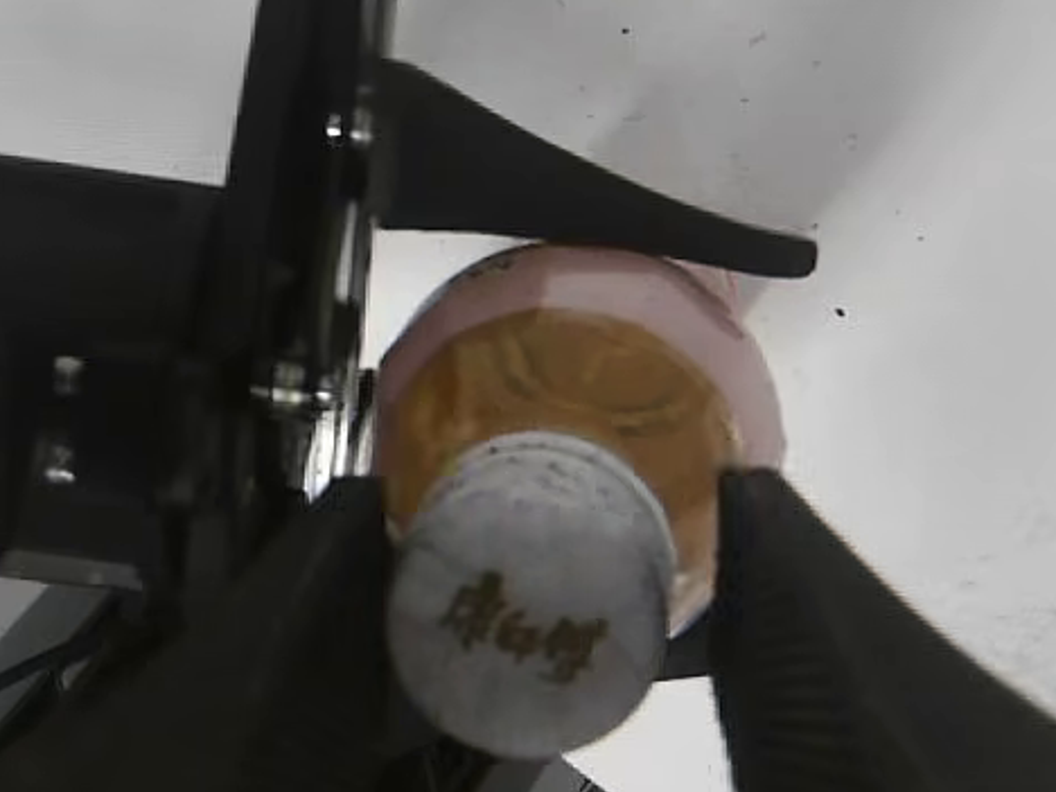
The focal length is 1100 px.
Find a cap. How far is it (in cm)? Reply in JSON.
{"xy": [540, 558], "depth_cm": 10.7}
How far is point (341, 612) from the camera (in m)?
0.095
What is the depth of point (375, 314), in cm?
33.1
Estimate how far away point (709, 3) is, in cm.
30.5
